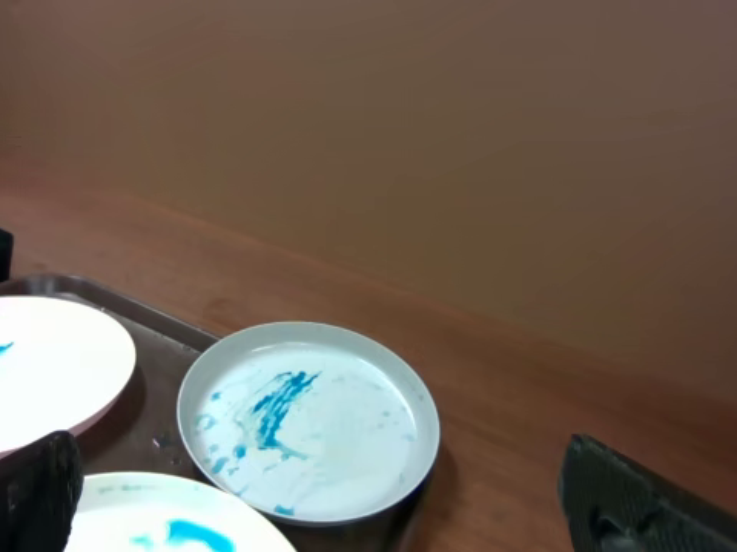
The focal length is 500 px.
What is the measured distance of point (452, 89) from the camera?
0.554 m

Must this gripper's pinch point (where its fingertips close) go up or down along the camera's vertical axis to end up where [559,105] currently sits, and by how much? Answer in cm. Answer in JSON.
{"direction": "up", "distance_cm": 21.0}

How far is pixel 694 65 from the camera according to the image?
482 mm

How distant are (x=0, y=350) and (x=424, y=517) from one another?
1.099ft

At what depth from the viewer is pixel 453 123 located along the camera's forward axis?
56.5 cm

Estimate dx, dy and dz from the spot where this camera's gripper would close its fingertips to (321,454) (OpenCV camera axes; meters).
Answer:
(-0.023, 0.086, 0.241)

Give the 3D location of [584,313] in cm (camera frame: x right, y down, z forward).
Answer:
(24.3, 4.3, 59.1)

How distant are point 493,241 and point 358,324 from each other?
19.0 cm

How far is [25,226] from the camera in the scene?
57.5 centimetres

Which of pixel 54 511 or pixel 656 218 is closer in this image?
pixel 54 511

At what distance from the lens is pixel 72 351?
375mm

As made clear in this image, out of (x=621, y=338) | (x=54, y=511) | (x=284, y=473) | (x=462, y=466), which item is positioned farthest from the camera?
(x=621, y=338)

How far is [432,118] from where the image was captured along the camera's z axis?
0.570 metres

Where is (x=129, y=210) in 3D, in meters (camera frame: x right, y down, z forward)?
(-0.346, -0.095, 0.690)

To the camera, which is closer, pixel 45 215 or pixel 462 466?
pixel 462 466

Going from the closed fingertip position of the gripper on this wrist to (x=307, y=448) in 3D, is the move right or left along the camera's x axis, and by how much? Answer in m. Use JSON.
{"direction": "left", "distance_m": 0.032}

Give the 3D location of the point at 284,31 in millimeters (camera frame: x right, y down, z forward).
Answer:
(-101, -295, 589)

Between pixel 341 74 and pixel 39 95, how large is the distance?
0.524 metres

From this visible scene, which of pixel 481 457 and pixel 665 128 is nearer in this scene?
pixel 481 457

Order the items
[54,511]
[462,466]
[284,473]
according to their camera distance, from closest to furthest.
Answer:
[54,511], [284,473], [462,466]

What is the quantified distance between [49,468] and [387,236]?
0.568 meters

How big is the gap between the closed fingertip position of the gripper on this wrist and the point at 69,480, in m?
0.046

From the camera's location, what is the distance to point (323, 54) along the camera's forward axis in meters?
0.584

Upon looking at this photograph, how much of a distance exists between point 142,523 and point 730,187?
572 mm

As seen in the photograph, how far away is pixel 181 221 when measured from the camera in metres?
0.697

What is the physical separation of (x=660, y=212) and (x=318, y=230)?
386 mm

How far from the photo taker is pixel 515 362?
1.791ft
